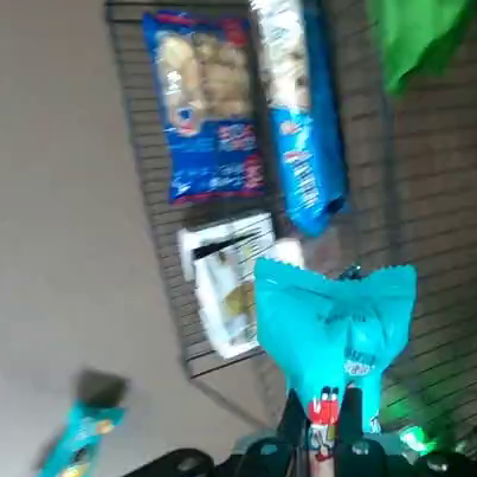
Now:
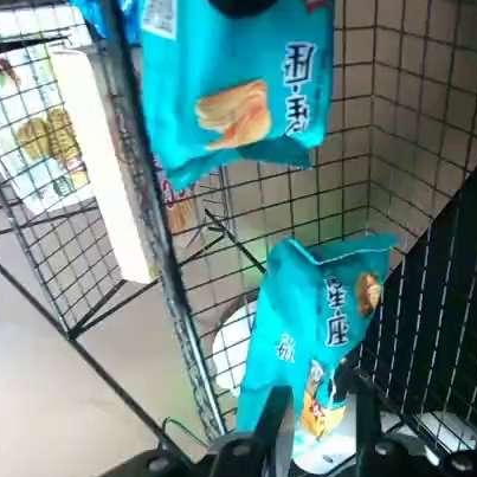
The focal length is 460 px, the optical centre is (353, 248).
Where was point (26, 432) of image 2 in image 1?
out of view
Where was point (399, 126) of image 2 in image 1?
out of view
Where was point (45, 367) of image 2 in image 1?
out of view
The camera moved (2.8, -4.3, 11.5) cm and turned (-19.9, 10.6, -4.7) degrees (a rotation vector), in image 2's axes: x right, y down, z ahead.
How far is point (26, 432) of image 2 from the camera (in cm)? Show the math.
Same point in image 1: out of view, so can't triangulate
Depth ≈ 56.1 cm
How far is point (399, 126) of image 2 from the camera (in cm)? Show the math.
Same point in image 1: out of view, so can't triangulate
Depth ≈ 69.4 cm
